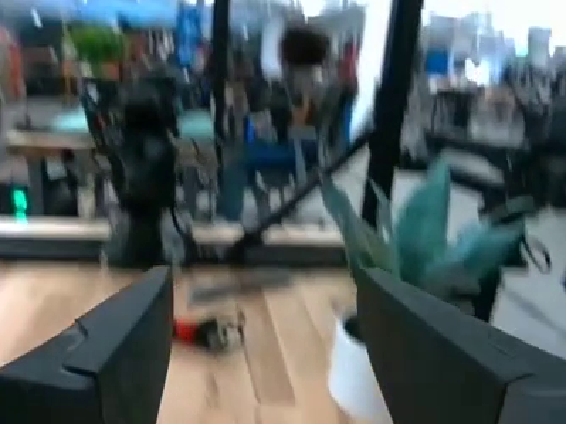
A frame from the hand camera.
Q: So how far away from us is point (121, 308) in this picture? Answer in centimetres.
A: 7.9
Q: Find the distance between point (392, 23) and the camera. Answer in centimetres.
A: 65.6
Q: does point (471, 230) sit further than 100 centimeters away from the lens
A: no
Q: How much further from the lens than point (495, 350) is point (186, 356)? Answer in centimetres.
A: 43.4
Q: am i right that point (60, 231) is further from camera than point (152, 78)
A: yes
